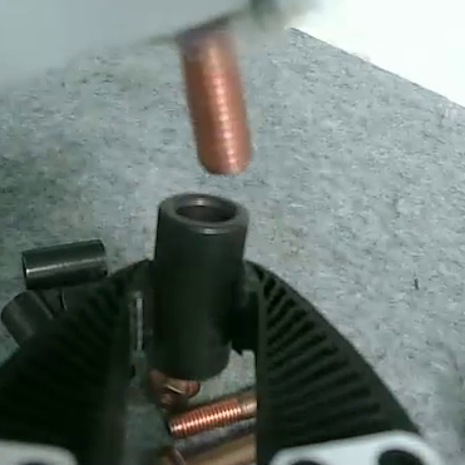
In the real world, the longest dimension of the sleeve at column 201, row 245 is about 4.1 centimeters.
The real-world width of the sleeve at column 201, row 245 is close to 1.9 centimeters.
